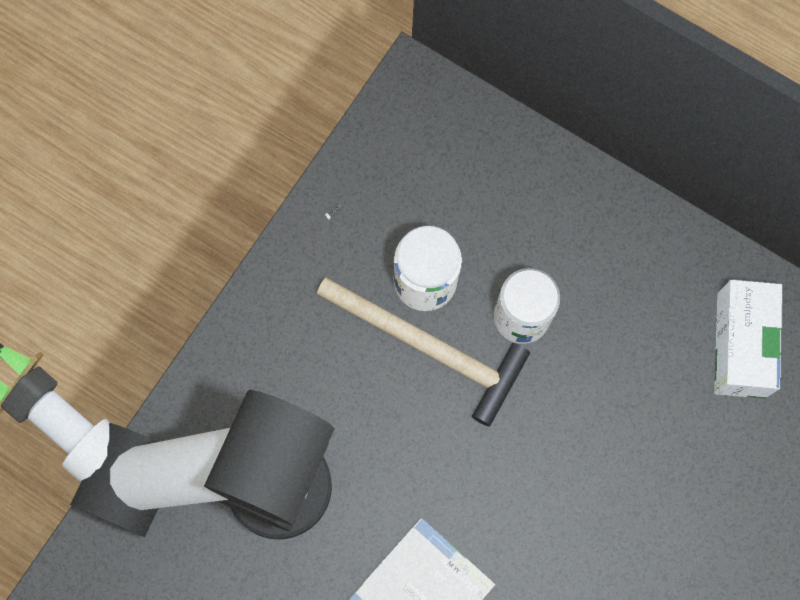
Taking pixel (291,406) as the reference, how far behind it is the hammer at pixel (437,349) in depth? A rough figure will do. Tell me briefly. About 0.4m.
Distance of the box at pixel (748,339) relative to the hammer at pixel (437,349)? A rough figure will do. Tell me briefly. About 0.4m apart.
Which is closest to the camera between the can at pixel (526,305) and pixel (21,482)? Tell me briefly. Should be the can at pixel (526,305).
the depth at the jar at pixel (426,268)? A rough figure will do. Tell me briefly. About 1.7m from the camera.
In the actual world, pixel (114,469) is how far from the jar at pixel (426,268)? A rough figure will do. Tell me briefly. approx 0.4m
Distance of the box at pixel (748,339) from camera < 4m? yes
